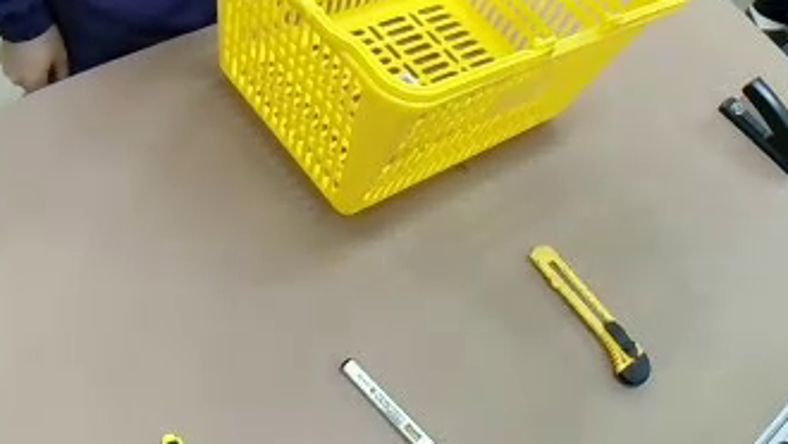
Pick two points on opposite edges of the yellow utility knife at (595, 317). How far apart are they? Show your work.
True span ≈ 14.5 cm
Endpoints: (544, 247), (644, 384)
Apparent span = √((644 - 544)² + (384 - 247)²) = 170 px
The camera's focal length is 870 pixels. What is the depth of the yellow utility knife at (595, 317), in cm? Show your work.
Distance from the camera = focal length · true span / apparent span = 870 · 14.5 / 170 = 74.2 cm
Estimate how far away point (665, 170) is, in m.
0.867
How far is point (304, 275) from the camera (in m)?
0.645
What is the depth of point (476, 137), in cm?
71.2
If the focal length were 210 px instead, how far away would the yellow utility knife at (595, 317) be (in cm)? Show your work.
Distance from the camera = focal length · true span / apparent span = 210 · 14.5 / 170 = 17.9 cm
